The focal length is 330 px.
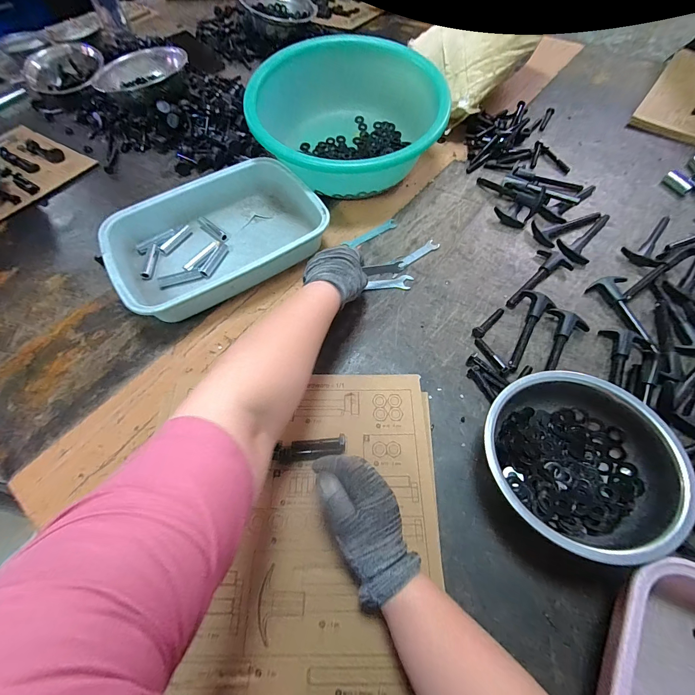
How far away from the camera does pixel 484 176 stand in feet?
2.100

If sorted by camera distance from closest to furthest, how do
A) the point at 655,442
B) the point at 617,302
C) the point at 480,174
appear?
1. the point at 655,442
2. the point at 617,302
3. the point at 480,174

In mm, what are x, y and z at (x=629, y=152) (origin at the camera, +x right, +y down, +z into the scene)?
(578, -399, 672)

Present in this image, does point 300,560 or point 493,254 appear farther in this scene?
point 493,254

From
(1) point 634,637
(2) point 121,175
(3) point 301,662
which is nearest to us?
(1) point 634,637

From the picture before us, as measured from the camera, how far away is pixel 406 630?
0.824 ft

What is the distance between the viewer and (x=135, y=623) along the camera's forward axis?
0.465 ft

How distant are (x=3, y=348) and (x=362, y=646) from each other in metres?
0.626

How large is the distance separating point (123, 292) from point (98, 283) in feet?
0.490

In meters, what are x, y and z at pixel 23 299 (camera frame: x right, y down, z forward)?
(-0.531, -0.078, 0.538)

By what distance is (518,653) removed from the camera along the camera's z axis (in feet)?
0.961

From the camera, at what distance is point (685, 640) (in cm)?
29.2

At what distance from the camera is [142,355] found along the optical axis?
47.1 cm

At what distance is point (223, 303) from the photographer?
50.7 centimetres

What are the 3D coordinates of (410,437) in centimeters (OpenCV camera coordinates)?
(7.3, 10.4, 38.0)

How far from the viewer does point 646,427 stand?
33.1 centimetres

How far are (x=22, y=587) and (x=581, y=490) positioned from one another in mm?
438

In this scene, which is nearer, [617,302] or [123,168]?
[617,302]

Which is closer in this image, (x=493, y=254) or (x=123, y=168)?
(x=493, y=254)

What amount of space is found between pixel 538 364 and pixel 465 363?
9.5 cm

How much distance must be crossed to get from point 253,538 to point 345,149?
70.2cm

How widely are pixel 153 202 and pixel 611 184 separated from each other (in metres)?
0.823

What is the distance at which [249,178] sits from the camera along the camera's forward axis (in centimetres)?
59.7
